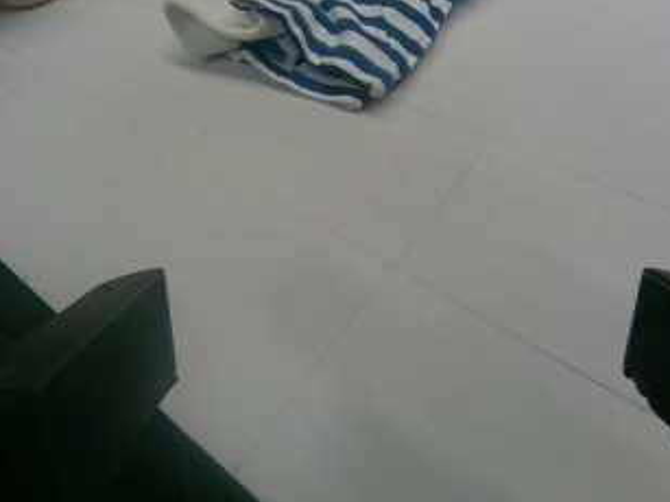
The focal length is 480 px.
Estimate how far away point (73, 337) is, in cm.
6.7
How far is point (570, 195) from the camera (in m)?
0.227
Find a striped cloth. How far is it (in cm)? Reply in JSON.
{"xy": [354, 46], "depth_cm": 26.7}
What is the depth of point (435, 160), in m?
0.249
